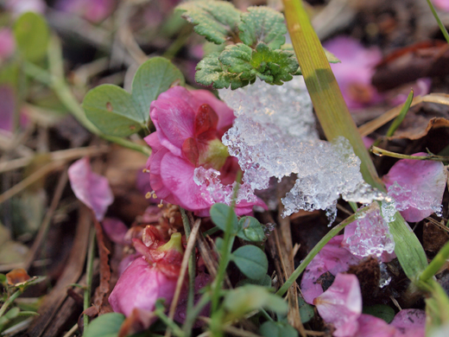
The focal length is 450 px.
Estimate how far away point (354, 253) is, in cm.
8.7
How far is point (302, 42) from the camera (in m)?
0.093
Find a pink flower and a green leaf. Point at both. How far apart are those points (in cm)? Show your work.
Pink flower: at (190, 147), depth ≈ 8.9 cm
Green leaf: at (251, 302), depth ≈ 6.8 cm
Gap in the image plane ≈ 2.7 cm
Depth gap = 8.9 - 6.8 = 2.1 cm
Distance = sqrt(gap in the image plane^2 + depth gap^2) = sqrt(2.7^2 + 2.1^2) = 3.4 cm
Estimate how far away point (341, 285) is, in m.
0.082
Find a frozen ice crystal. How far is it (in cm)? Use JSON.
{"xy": [292, 149], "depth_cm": 9.7}
